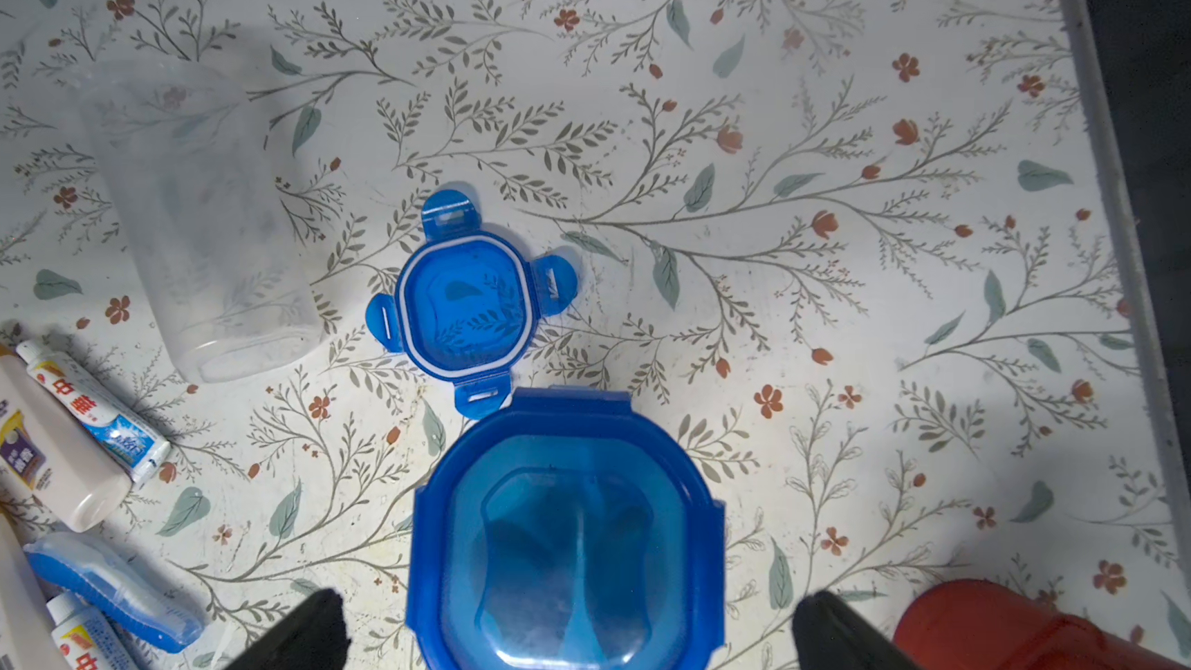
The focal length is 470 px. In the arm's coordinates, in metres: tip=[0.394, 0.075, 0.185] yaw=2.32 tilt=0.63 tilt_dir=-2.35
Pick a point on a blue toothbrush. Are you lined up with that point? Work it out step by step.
Blue toothbrush: pixel (113, 590)
Where the gripper would land if it went straight down: (584, 571)
Error right in the image ≈ -0.266 m
Error up in the image ≈ -0.048 m
Image right, in the arm's axes = (cos(yaw), sin(yaw)) = (cos(2.32), sin(2.32)) = (-0.681, 0.732)
Image up, in the arm's axes = (-sin(yaw), cos(yaw)) = (-0.732, -0.681)
Move = error right × image right + error up × image up = -0.266 × (-0.681, 0.732) + (-0.048) × (-0.732, -0.681) = (0.216, -0.162) m
Target = tip + move = (0.394, 0.075) + (0.216, -0.162) = (0.610, -0.087) m
Distance to move = √(0.216² + (-0.162)²) = 0.270 m
Lined up (within 0.02 m)? 0.270 ≥ 0.02, so no
